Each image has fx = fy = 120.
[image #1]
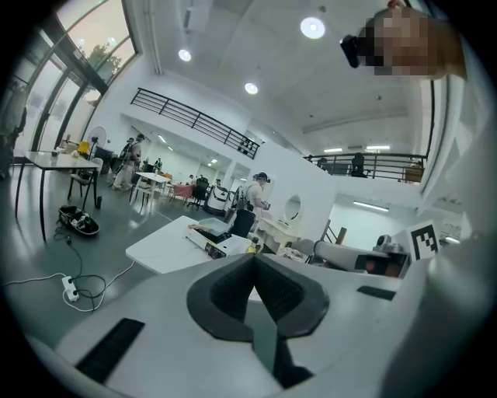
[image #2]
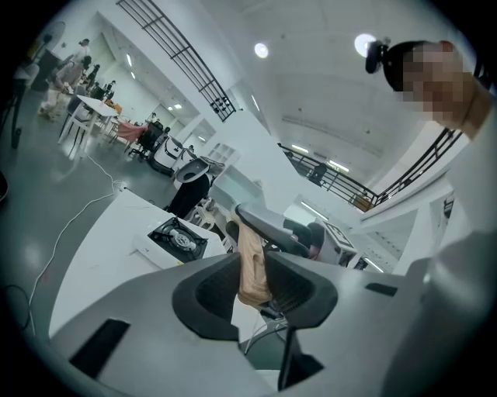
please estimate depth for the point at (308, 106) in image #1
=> 3.79 m
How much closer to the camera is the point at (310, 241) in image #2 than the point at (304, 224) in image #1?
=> 2.04 m
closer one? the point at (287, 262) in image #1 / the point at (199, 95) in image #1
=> the point at (287, 262) in image #1
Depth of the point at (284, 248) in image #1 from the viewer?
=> 1.84 m
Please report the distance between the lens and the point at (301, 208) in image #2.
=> 4.10 m
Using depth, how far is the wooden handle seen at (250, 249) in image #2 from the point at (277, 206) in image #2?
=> 2.21 m
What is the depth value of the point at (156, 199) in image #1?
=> 3.00 m
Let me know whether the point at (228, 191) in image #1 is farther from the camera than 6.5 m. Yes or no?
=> no
